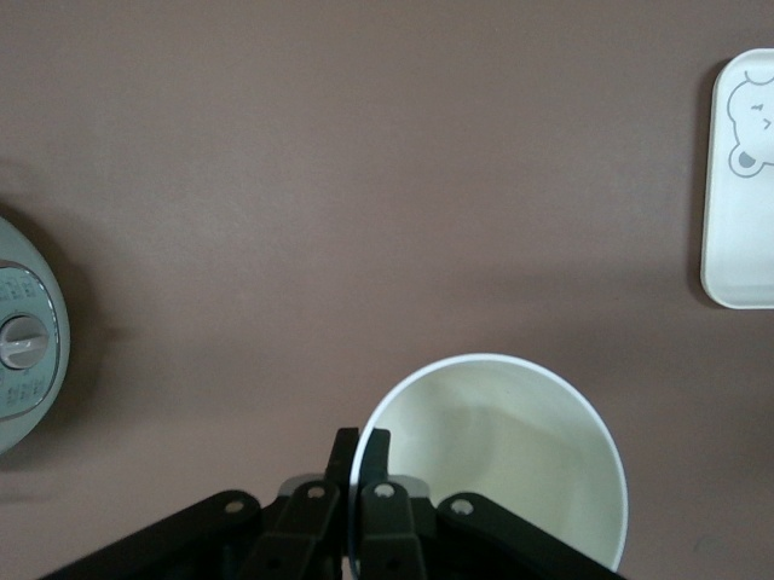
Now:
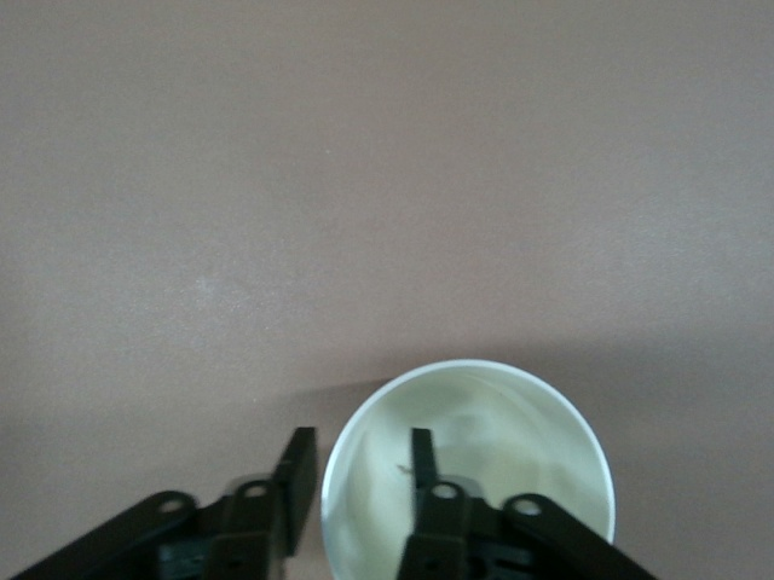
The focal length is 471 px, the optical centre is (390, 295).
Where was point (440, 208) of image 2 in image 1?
[357, 263]
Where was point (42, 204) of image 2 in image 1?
[164, 250]
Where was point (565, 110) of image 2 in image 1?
[426, 214]
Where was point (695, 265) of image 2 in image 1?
[484, 299]
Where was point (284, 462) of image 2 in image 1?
on the gripper
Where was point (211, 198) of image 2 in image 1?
[245, 252]
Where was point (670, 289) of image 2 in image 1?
[469, 310]
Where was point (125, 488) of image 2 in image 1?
[207, 384]
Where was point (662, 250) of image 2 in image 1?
[467, 290]
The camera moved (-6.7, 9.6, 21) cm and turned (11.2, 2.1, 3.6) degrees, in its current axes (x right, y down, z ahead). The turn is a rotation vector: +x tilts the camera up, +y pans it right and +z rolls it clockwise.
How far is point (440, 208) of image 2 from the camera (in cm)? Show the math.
Same point in image 1: (357, 263)
Lens distortion: small
Without the rotation = (357, 263) rotated by (-11.2, -2.1, -3.6) degrees = (340, 358)
Parallax in y = 358 - 208 = 150 px
Pixels from centre = 358 - 295 = 63 px
Depth = (focal length * move down - pixels from centre * move ahead) / parallax = (471 * 9.6 - 63 * 21) / 150 = (4521.6 - 1323) / 150 = 3198.6 / 150 = 21.3 cm
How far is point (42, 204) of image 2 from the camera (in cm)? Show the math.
Same point in image 1: (164, 250)
Lens distortion: small
Without the rotation = (164, 250) rotated by (-11.2, -2.1, -3.6) degrees = (142, 358)
Parallax in y = 358 - 204 = 154 px
Pixels from centre = 358 - 295 = 63 px
Depth = (focal length * move down - pixels from centre * move ahead) / parallax = (471 * 9.6 - 63 * 21) / 154 = (4521.6 - 1323) / 154 = 3198.6 / 154 = 20.8 cm
